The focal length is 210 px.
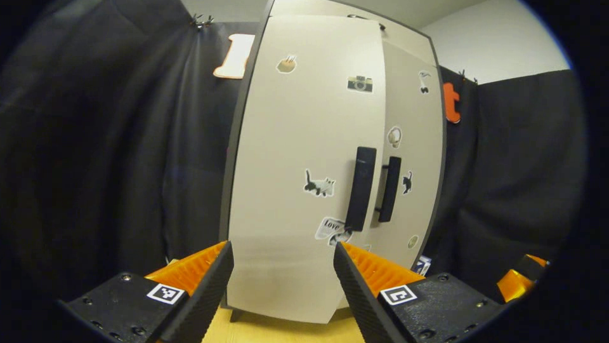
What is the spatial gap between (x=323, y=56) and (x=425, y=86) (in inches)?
12.85

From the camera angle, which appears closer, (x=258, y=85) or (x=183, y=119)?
(x=258, y=85)

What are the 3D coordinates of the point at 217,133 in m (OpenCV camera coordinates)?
(-0.371, -0.184, 0.799)

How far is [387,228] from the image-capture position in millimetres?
451

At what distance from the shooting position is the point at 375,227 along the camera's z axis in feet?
1.445

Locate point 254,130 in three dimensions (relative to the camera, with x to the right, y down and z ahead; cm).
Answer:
(-8.8, -8.1, 34.0)

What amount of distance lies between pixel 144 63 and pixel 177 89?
27.6 cm

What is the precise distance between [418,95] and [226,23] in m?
1.019

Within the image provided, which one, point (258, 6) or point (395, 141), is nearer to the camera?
point (395, 141)

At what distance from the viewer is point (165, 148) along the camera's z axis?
2.320ft

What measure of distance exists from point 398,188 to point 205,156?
0.743 m

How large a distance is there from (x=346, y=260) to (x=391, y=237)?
1.335ft

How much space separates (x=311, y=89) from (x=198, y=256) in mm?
332

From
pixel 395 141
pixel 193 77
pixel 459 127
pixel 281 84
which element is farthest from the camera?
pixel 459 127

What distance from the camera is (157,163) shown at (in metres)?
0.665

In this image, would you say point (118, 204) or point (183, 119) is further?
point (183, 119)

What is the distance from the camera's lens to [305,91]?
13.15 inches

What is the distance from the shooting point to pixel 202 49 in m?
0.736

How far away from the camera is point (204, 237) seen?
81.4 cm

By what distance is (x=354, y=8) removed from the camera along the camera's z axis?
15.14 inches

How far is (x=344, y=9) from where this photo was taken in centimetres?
37.7

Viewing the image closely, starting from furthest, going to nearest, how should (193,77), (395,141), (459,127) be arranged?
(459,127) → (193,77) → (395,141)

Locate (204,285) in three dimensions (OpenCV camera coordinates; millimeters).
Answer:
(-50, 69, 81)
